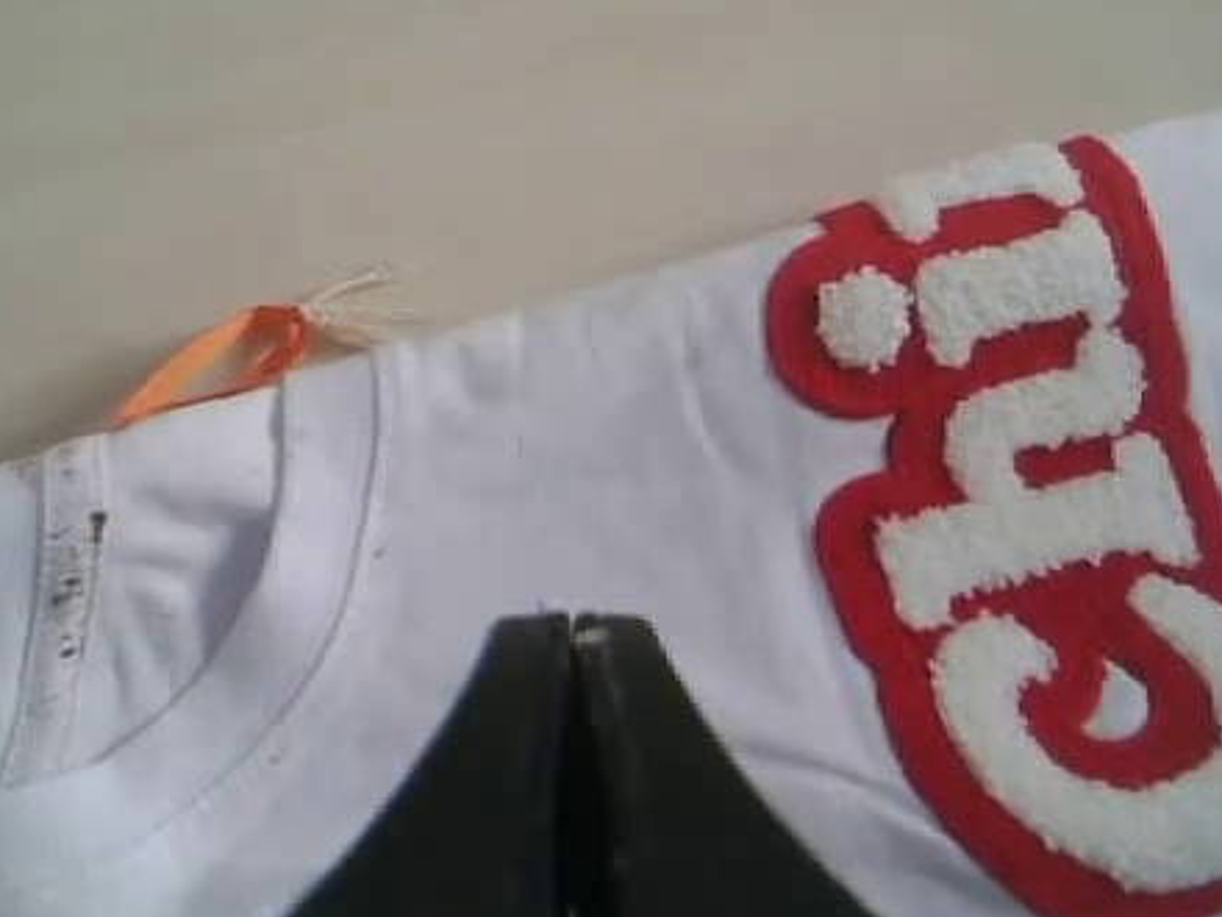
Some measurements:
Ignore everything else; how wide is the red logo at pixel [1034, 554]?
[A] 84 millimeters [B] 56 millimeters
A
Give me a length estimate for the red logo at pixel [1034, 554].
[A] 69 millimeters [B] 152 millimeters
B
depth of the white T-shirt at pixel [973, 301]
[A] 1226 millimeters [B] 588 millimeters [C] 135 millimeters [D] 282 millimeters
D
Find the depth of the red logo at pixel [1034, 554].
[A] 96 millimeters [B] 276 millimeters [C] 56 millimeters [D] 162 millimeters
B
